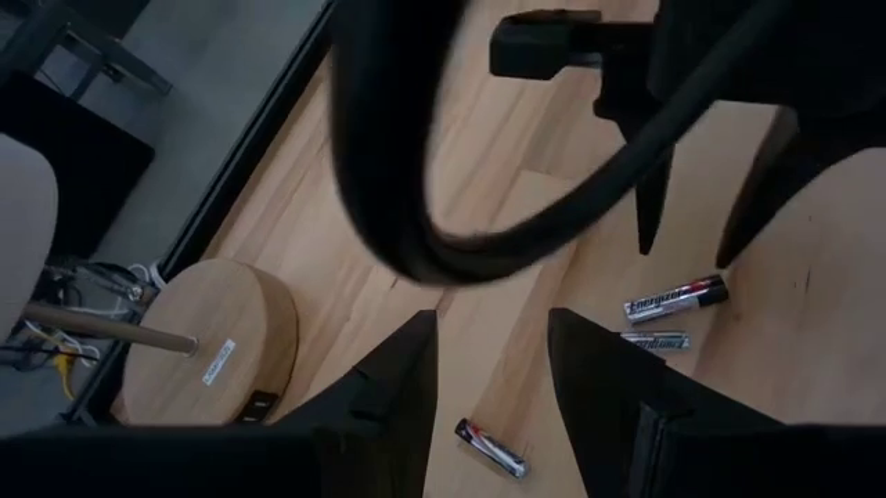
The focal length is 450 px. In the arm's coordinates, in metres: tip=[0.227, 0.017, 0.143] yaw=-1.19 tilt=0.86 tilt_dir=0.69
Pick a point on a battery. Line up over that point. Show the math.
Battery: pixel (702, 292)
Going straight down, the gripper lands at: (562, 407)
Gap right in the image ≈ 0.077 m
Gap up in the image ≈ 0.051 m
Image right, in the arm's axes = (cos(yaw), sin(yaw)) = (cos(-1.19), sin(-1.19)) = (0.372, -0.928)
Image up, in the arm's axes = (-sin(yaw), cos(yaw)) = (0.928, 0.372)
Move = gap right × image right + gap up × image up = 0.077 × (0.372, -0.928) + 0.051 × (0.928, 0.372) = (0.076, -0.052) m
Target = tip + move = (0.227, 0.017) + (0.076, -0.052) = (0.303, -0.035) m
Distance to move = √(0.076² + (-0.052)²) = 0.092 m
Lined up before the move (within 0.02 m)? 0.092 ≥ 0.02, so no
